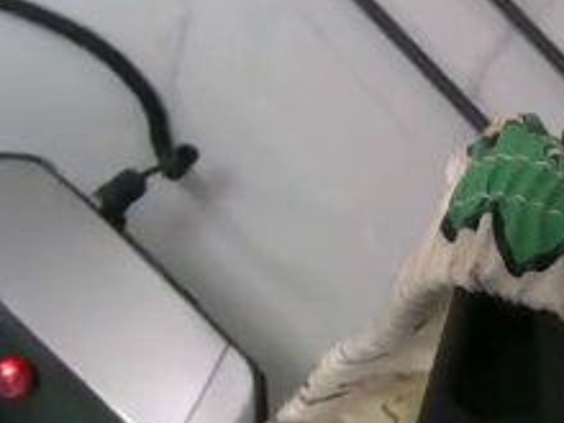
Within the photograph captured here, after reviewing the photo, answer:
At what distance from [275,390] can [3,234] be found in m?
0.345

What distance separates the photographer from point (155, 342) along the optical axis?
0.651 metres

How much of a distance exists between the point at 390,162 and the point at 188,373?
416mm

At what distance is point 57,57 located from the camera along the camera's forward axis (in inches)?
38.68

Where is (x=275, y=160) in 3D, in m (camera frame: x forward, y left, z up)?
(0.963, 0.003, 0.058)

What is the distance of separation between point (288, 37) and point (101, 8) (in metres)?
0.209

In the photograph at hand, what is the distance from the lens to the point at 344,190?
0.957 m

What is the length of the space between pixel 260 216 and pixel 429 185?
7.74 inches

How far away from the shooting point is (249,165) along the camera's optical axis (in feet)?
3.155

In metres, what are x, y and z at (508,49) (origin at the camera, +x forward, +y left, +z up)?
(1.011, -0.285, 0.205)

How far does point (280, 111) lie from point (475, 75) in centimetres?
24.4

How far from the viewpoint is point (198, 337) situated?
654mm

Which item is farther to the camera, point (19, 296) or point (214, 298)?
point (214, 298)

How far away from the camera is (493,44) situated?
1.012 meters

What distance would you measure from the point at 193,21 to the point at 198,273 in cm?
29.6

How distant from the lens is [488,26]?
1.019 m

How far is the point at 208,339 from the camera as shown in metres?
0.653

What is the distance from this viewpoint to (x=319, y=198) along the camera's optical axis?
3.126 ft

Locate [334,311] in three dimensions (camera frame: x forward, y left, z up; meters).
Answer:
(0.920, -0.060, -0.109)
